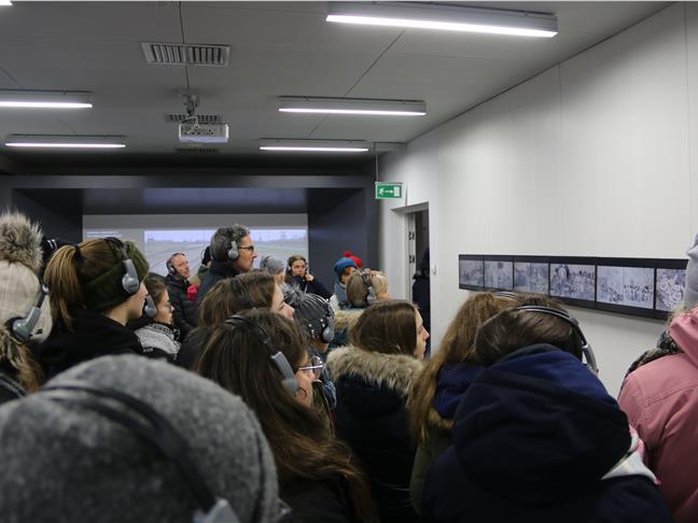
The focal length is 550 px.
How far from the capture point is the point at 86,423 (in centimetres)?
46

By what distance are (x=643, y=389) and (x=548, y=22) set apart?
318 centimetres

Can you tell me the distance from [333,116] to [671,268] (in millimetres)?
4340

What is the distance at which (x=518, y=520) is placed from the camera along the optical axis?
3.36 ft

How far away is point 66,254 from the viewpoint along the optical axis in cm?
183

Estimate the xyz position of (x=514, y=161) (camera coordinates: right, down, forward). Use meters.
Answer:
(1.71, -1.03, 5.63)

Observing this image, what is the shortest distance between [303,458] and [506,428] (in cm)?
42

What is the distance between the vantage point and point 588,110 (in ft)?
14.6

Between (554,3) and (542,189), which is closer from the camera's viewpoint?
(554,3)

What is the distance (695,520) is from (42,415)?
144 cm

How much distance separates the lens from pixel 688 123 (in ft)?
11.4

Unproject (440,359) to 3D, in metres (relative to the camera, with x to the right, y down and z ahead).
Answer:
(0.28, 0.30, 1.65)

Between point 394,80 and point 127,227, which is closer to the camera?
point 394,80

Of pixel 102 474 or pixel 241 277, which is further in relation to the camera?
pixel 241 277

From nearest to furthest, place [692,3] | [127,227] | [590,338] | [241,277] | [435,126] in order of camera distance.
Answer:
[241,277] < [692,3] < [590,338] < [435,126] < [127,227]

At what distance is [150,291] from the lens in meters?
2.93

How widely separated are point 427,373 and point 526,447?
27.1 inches

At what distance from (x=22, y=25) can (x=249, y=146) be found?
4.94 metres

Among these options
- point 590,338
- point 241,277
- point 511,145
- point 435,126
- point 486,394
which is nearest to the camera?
point 486,394

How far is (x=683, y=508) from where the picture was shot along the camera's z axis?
1.29 m

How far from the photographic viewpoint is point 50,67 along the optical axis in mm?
4699

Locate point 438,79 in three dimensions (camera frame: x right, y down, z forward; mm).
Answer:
(871, -1765, 5270)

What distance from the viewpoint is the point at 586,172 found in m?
4.54
